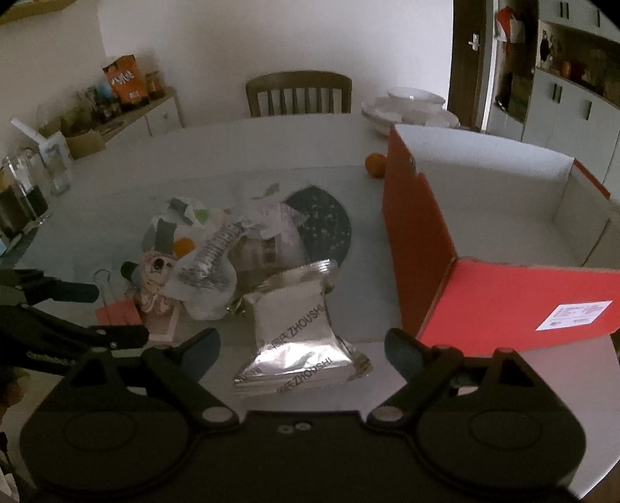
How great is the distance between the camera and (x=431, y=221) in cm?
16.8

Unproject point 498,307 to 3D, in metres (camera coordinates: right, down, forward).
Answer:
(0.115, 0.025, 0.153)

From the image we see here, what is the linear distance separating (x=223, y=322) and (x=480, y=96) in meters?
2.12

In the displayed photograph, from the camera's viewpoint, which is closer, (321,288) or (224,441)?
(224,441)

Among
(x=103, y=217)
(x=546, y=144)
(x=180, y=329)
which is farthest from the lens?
(x=546, y=144)

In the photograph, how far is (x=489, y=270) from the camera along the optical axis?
129mm

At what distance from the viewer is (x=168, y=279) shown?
23.1 cm

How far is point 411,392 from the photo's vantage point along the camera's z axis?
6.6 cm

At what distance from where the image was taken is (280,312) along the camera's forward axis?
19.1cm

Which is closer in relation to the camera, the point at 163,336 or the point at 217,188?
the point at 163,336

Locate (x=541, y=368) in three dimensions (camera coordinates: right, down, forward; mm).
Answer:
(233, 104, 213)

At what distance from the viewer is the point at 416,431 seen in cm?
5.0

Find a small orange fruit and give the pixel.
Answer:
(375, 165)

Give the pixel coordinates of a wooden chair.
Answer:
[298,81]

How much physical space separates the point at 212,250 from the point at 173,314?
0.246ft

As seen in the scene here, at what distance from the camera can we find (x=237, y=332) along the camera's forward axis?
25.4cm

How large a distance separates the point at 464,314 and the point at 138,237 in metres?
0.39

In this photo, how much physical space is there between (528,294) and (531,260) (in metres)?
0.17

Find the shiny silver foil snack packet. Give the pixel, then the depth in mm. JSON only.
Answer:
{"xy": [298, 329], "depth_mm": 187}

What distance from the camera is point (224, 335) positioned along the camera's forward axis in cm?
25.1
